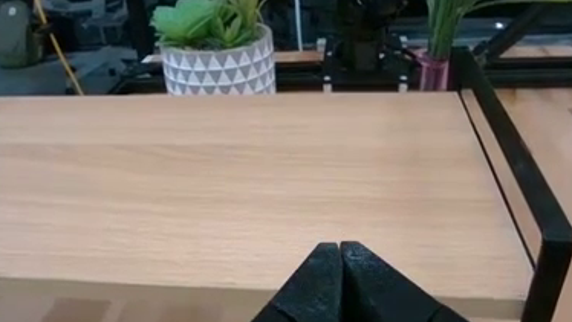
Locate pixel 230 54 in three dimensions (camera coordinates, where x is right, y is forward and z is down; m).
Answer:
(-0.061, 0.538, -0.115)

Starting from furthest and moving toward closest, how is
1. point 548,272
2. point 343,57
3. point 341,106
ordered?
point 343,57
point 341,106
point 548,272

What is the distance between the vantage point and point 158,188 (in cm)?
27.1

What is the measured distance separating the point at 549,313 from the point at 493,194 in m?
0.075

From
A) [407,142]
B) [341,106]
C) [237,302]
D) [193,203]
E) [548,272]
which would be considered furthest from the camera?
[341,106]

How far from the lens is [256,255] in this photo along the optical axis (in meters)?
0.220

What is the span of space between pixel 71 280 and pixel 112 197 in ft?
0.204

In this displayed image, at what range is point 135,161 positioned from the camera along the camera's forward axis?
0.973ft

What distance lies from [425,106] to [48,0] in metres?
1.913

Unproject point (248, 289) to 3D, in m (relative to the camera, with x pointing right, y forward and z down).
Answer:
(-0.016, 0.202, 0.053)

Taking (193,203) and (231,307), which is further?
(193,203)

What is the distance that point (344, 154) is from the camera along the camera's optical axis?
0.291 meters

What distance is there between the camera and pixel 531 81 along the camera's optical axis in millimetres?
725

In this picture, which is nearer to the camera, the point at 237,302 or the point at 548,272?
the point at 548,272

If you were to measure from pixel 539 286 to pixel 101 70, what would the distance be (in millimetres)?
3049

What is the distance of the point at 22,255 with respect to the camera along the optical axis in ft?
0.748

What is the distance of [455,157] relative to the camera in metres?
0.281

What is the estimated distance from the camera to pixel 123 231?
0.240m

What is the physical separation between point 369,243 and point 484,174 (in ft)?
0.280

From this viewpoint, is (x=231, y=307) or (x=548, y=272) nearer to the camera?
(x=548, y=272)

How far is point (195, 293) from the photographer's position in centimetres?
20.7

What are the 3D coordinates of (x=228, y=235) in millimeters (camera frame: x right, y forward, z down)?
(-27, 232, 36)

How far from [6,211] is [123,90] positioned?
524 millimetres
